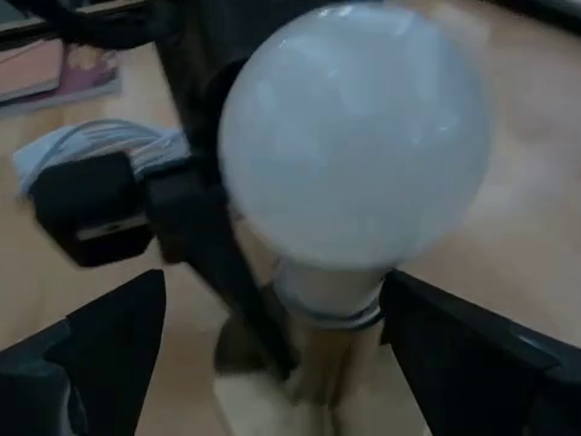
* **offset to the globe at (352, 144), gripper frame:** 11 mm to the right / 43 mm up / 24 mm back
